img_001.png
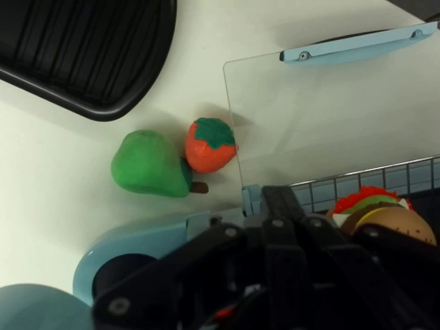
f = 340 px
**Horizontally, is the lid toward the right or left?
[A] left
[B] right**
B

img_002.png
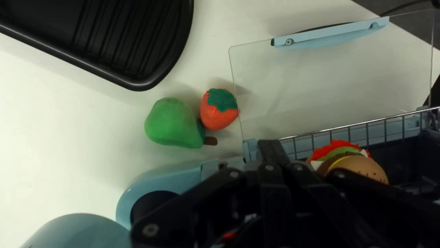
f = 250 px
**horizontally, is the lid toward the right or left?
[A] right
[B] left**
A

